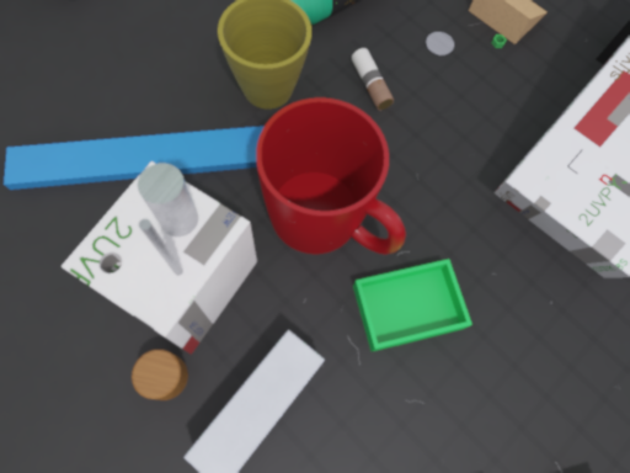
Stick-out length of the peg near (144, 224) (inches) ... 3
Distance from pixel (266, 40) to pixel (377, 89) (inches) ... 4
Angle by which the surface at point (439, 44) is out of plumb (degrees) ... 90
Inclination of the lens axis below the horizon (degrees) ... 70
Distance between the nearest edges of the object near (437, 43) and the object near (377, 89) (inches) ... 2
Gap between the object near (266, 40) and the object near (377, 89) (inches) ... 2
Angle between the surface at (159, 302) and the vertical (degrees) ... 90
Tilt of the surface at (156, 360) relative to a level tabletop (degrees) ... 0
